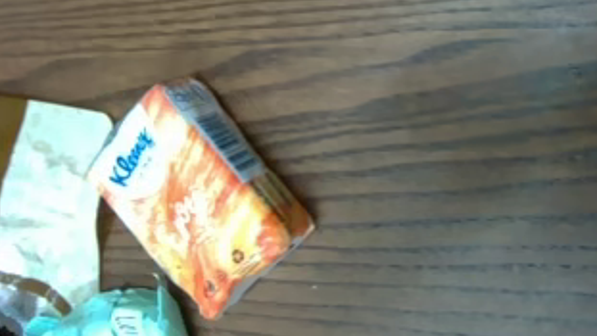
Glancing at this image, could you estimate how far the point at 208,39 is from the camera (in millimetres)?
236

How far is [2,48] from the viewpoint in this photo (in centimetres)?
28.9

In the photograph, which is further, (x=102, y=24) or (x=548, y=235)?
(x=102, y=24)

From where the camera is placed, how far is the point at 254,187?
0.707 feet

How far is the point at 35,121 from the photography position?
27.5cm

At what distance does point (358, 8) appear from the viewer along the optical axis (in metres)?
0.206

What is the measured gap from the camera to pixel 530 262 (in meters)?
0.199

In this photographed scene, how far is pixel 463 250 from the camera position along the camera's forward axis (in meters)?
0.209

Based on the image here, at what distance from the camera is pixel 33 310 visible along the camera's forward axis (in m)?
0.287

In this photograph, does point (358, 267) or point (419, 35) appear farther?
point (358, 267)

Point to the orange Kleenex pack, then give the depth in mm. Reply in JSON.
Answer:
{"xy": [206, 194], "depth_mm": 217}

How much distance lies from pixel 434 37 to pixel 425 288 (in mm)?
87

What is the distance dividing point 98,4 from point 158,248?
0.341ft

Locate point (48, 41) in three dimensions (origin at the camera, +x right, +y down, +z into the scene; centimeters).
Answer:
(-10.9, -5.6, 27.5)

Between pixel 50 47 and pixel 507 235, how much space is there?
0.205 m

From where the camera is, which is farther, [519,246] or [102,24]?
[102,24]

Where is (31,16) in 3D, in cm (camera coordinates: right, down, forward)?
(-11.7, -6.7, 27.6)

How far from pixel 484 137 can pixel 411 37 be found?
4.0 cm
